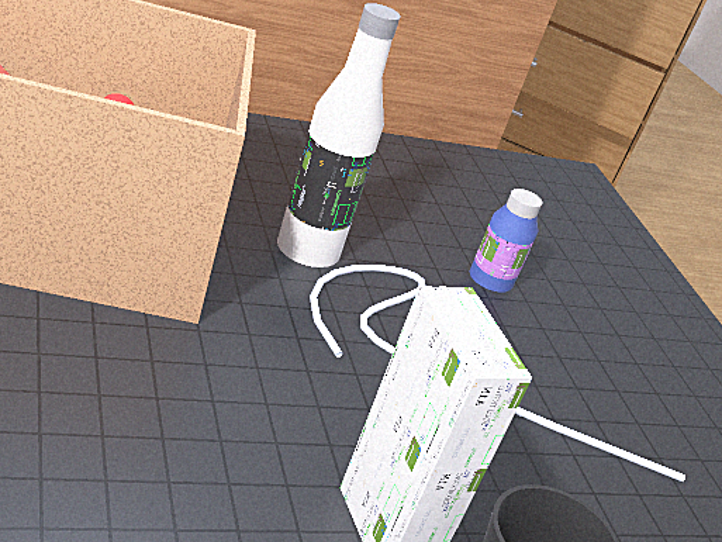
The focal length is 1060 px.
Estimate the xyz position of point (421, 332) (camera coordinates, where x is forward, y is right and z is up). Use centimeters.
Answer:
(63.6, 3.6, -3.7)

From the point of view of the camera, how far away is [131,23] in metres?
0.903

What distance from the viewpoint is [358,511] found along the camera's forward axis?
70.6 centimetres

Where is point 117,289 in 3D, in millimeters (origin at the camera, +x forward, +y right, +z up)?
(819, -189, -14)

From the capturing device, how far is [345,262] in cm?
97.9

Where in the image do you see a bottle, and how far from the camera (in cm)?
(339, 148), 89.3 cm

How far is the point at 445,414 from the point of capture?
23.90 inches

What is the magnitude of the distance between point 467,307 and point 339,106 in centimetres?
30.4

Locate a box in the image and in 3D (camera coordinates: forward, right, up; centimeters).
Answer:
[431,431], at (62.1, 4.1, -9.4)

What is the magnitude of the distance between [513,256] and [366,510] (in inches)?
14.58

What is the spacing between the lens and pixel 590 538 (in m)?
0.653

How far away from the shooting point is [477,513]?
75.4cm

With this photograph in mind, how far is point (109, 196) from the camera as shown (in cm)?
77.3

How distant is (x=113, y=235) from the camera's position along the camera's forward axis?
2.599 ft
